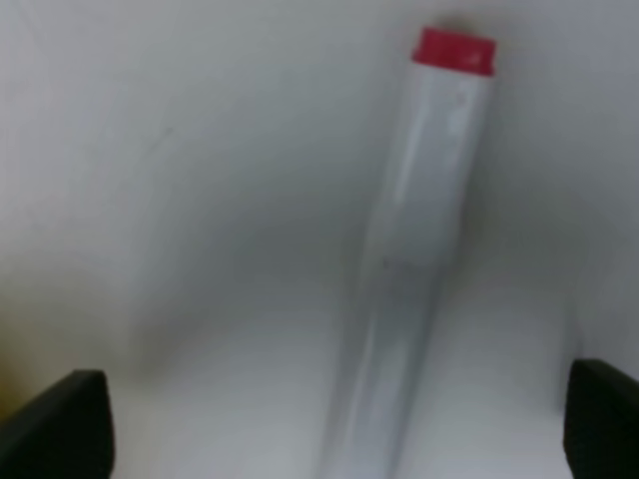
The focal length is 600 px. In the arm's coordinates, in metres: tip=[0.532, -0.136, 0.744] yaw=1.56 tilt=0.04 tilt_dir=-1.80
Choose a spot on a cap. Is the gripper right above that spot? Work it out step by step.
Cap: pixel (466, 54)
Spot straight below the gripper: (344, 348)
Offset right in the picture ≈ 0.021 m
Offset up in the picture ≈ 0.064 m
Picture right, in the arm's axes = (cos(yaw), sin(yaw)) = (cos(1.56), sin(1.56)) = (0.011, 1.000)
Picture up, in the arm's axes = (-sin(yaw), cos(yaw)) = (-1.000, 0.011)
Move = offset right * picture right + offset up * picture up = 0.021 * (0.011, 1.000) + 0.064 * (-1.000, 0.011) = (-0.064, 0.022) m
Target = tip + move = (0.532, -0.136) + (-0.064, 0.022) = (0.468, -0.114) m
Length of the move = sqrt((-0.064)^2 + 0.022^2) = 0.068 m
Lined up (within 0.02 m)? 0.068 >= 0.02, so no
